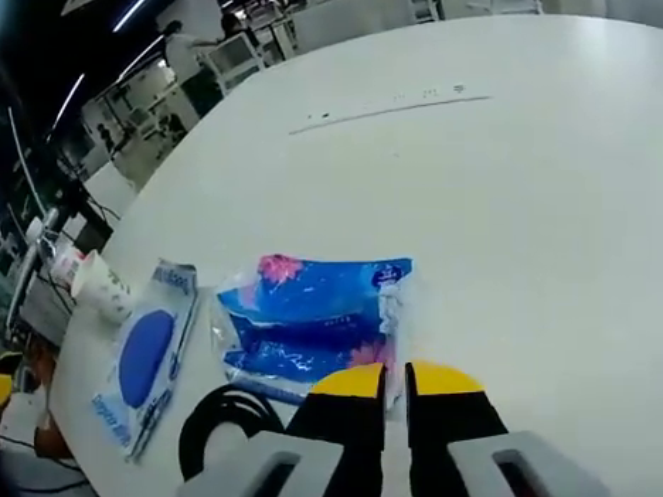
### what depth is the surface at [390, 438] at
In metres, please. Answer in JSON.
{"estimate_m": 0.150}

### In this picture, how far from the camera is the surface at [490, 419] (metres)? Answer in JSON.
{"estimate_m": 0.066}

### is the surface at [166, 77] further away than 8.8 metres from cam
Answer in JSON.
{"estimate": false}

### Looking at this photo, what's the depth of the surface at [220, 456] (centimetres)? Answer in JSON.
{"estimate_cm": 17.4}

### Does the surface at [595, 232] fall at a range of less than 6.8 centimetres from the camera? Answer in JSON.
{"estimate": false}

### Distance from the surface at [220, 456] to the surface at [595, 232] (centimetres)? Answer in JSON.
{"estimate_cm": 33.0}

